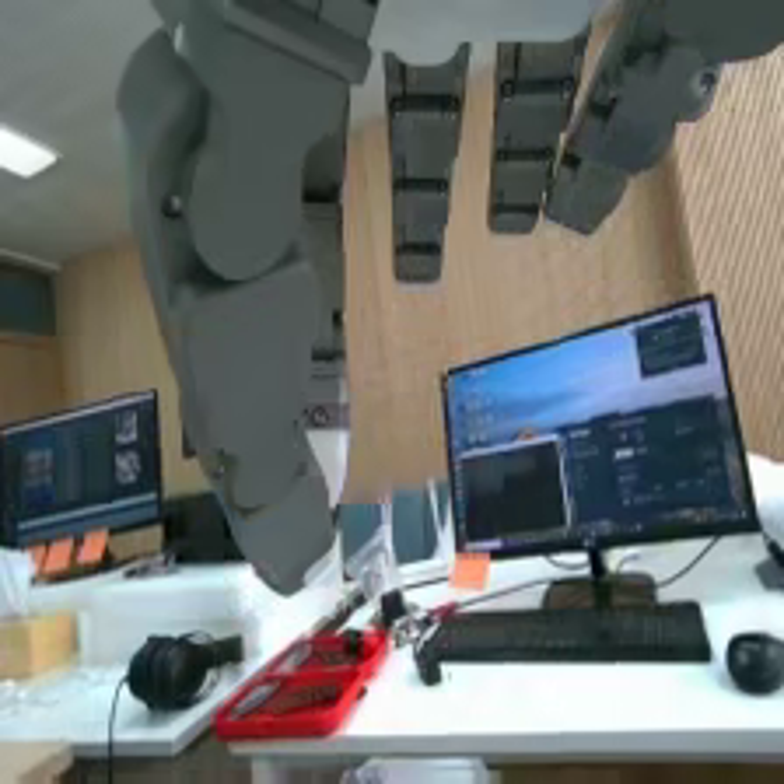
If a printed copy of the photo were rotated by 180 degrees once, where would the black mouse be, right or left?
left
To stretch a string straight from the camera to one object, which needs the longer string, the monitor or the black mouse?
the monitor
For someone looking through this camera's viewfinder, is the monitor on their right or left?
right
